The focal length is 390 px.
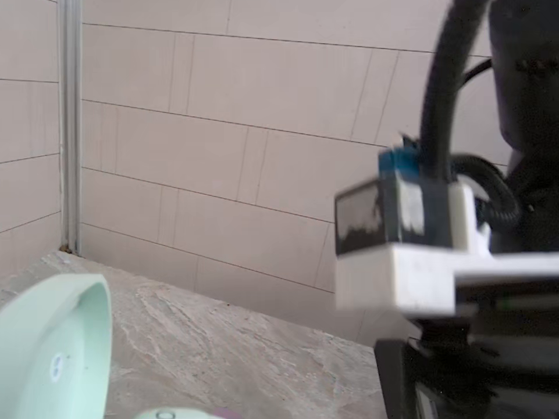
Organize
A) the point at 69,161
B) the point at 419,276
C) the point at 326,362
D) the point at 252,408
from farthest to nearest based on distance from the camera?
1. the point at 69,161
2. the point at 326,362
3. the point at 252,408
4. the point at 419,276

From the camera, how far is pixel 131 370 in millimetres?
499

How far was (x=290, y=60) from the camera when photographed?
681 millimetres

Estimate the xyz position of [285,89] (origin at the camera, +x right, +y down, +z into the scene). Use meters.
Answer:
(0.001, -0.185, 0.693)

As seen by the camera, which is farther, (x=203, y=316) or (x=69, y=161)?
(x=69, y=161)

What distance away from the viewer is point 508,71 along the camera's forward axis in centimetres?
19.3

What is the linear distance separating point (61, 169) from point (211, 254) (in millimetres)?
371

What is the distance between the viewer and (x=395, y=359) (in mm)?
215

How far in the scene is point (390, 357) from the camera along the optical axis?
218 millimetres

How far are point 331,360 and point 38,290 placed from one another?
617 millimetres

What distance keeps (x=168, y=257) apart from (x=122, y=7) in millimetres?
463

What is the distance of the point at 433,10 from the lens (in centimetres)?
63.8

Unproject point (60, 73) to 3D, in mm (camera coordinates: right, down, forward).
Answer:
(-436, -255, 723)

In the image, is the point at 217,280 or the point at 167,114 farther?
the point at 217,280

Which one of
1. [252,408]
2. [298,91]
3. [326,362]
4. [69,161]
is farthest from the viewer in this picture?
[69,161]

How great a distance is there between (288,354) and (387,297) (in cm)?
52.9

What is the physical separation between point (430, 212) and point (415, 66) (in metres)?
0.57

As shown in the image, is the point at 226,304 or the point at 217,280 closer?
the point at 226,304

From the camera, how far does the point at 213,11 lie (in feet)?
2.23

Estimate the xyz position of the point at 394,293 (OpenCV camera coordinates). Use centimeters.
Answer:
(3.3, 2.5, 12.8)

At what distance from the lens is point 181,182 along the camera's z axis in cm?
76.5

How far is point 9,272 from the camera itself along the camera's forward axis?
673mm

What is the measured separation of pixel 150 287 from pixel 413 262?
0.66 m
